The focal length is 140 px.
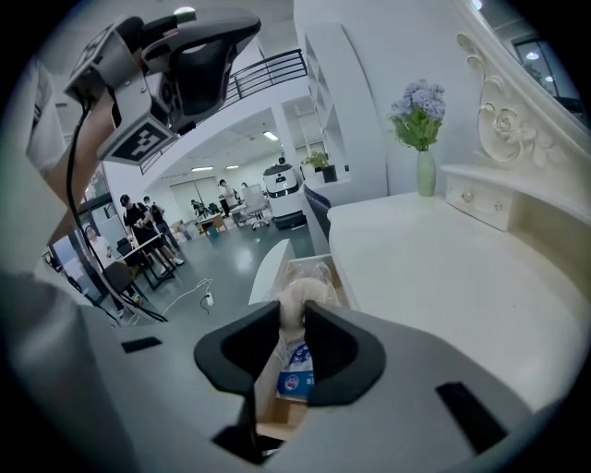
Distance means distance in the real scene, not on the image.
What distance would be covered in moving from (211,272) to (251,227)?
161.7cm

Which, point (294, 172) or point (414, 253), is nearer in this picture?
point (414, 253)

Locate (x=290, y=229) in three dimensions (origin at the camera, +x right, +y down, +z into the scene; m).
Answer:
(-0.103, -0.079, 2.528)

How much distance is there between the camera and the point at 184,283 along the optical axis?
1680 mm

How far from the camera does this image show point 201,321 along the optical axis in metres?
1.033

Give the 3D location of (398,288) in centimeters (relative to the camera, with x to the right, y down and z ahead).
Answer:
(11.4, 6.1, 12.9)

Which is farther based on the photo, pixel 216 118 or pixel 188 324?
pixel 216 118

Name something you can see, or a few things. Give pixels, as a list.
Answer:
- blue-and-white packet (298,370)
- makeup (294,297)

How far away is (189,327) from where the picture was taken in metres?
0.980

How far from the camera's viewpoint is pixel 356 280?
16.1 centimetres

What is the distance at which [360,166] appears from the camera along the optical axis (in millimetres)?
779

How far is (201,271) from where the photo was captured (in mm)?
1896

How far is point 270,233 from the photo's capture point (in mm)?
2644

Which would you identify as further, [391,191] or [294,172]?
[294,172]

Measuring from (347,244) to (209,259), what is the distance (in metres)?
2.628

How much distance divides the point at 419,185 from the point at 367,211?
197 millimetres

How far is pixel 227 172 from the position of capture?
408.1 centimetres

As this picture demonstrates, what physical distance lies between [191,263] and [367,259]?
9.633ft
